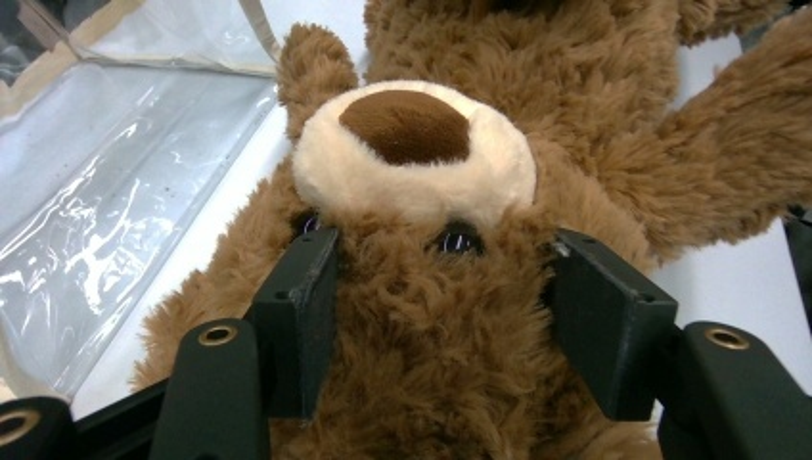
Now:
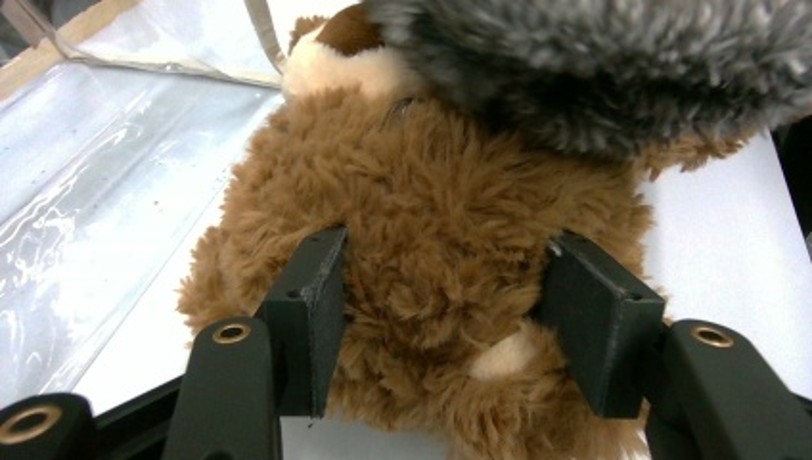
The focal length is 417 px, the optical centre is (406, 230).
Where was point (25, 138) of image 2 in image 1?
[48, 136]
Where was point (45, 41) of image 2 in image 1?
[59, 44]
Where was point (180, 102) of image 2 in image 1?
[186, 95]
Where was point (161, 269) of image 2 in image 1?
[174, 249]
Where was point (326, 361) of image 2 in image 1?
on the gripper
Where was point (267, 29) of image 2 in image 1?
[261, 21]
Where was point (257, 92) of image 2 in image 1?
[256, 82]
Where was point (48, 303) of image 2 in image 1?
[79, 283]
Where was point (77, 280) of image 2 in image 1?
[101, 262]
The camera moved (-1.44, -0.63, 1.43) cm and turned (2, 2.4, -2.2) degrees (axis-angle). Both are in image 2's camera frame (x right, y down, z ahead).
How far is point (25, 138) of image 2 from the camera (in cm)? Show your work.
In image 1: (48, 136)
Lens distortion: small
Corrected for the turn = (48, 136) rotated by (-2, -2.4, 2.2) degrees = (23, 134)
Disparity in y = 134 - 138 = -4 px, too small to triangulate
Estimated depth: about 27.2 cm
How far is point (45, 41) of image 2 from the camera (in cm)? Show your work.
In image 1: (59, 44)
Lens distortion: small
Corrected for the turn = (59, 44) rotated by (-2, -2.4, 2.2) degrees = (42, 41)
Disparity in x = 42 - 45 = -3 px, too small to triangulate
Estimated depth: about 30.5 cm
